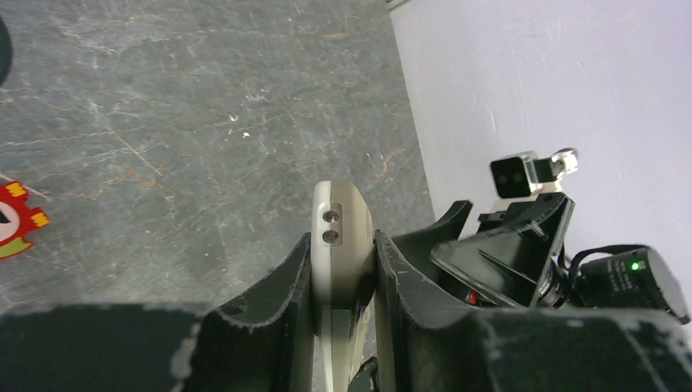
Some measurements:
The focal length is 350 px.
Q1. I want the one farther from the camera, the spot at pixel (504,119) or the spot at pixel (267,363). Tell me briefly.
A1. The spot at pixel (504,119) is further away.

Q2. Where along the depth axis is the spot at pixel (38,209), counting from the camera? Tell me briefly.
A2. Depth: 25.3 centimeters.

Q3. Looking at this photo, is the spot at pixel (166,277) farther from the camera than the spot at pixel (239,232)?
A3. No.

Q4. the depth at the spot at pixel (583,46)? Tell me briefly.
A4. Around 66.9 centimeters.

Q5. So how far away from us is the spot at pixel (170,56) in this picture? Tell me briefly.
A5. Estimated at 37.6 centimeters.

